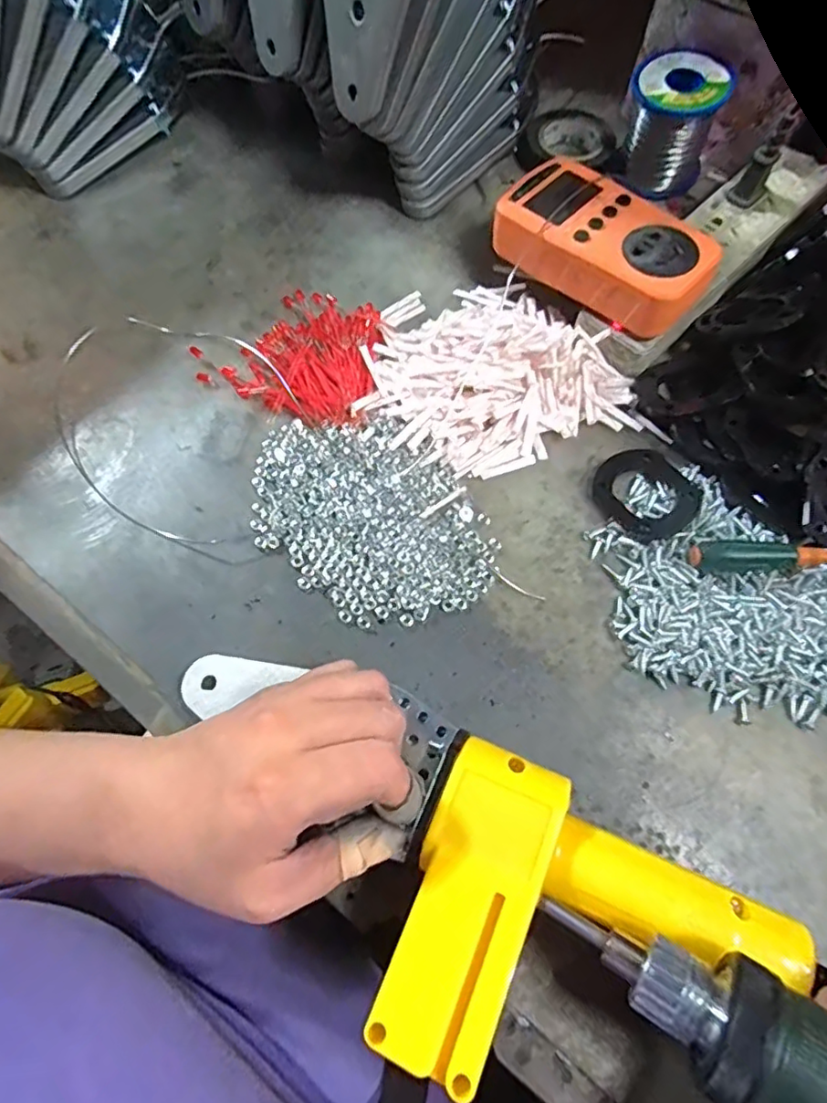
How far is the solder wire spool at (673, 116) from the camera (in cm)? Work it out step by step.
Opposite edges: (696, 50), (637, 194)
True size ≈ 11.4 cm
Size in pixels = sqrt((696 - 637)^2 + (194 - 50)^2) = 156 px
Focal length ≈ 580 px
Distance = focal length * true size / size in pixels = 580 * 11.4 / 156 = 42.4 cm
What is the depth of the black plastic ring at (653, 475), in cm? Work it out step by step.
Opposite edges: (604, 461), (682, 531)
True size ≈ 6.0 cm
Size in pixels = sqrt((682 - 604)^2 + (531 - 461)^2) = 105 px
Distance = focal length * true size / size in pixels = 580 * 6.0 / 105 = 33.1 cm
